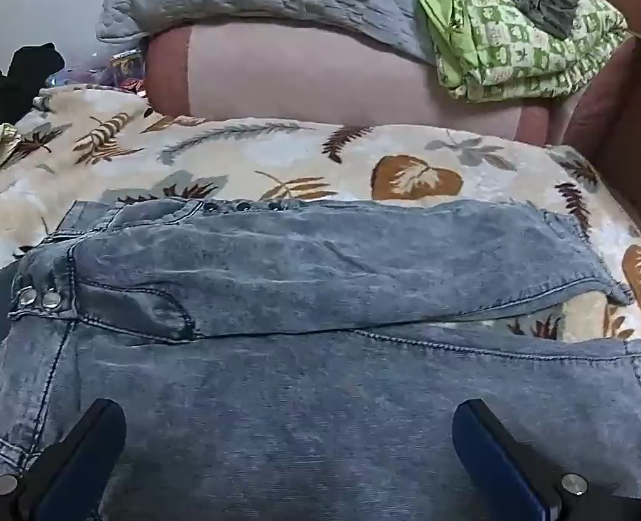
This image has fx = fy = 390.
What is the depth value of point (x=611, y=180)? Answer in a sentence.
Its depth is about 62.1 cm.
Estimate the camera's range to point (x=12, y=277). Tell me briefly.
Roughly 24.3 cm.
Farther one, point (x=558, y=397) or point (x=187, y=497)? Answer in a sentence.
I'd go with point (x=558, y=397).
Let me check the distance from point (x=451, y=46) to point (x=558, y=397). Tell me briefly.
About 53.6 cm.
